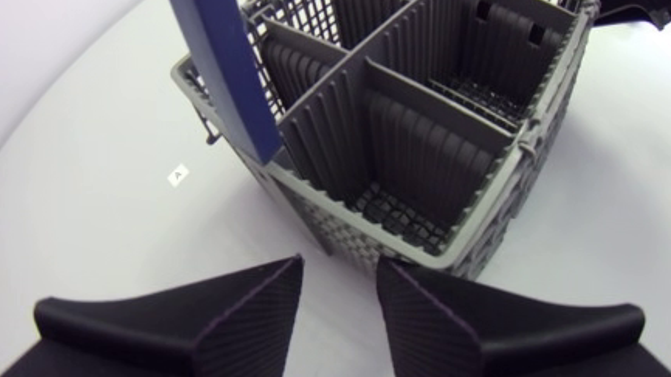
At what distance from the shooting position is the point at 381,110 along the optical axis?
16.8cm

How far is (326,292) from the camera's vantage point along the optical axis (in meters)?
0.210

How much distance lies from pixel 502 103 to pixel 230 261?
0.738 feet

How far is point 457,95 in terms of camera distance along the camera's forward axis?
0.775 ft

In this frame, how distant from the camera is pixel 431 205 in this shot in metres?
0.196

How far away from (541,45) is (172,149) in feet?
0.976

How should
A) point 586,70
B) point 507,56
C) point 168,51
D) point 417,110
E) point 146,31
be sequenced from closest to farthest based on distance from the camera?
point 417,110 < point 507,56 < point 586,70 < point 168,51 < point 146,31

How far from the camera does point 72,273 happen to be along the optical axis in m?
0.247

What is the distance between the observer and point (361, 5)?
0.197m

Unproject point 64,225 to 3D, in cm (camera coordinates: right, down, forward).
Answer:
(-27.0, 4.0, 27.3)

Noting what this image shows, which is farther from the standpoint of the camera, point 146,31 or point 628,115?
point 146,31

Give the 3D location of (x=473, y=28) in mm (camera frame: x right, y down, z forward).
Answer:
(92, -106, 204)

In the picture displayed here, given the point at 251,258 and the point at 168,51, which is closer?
the point at 251,258

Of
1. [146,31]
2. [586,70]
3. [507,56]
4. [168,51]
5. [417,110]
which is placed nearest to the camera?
[417,110]

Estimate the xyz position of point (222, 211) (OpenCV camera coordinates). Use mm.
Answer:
(-83, 17, 248)

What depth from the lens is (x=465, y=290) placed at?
68 mm

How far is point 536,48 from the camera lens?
0.600ft

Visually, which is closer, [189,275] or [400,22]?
[400,22]

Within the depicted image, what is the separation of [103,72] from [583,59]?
561 mm

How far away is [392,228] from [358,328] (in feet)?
0.212

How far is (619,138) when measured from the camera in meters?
0.216

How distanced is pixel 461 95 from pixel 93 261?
328mm

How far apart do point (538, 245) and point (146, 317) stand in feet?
0.720
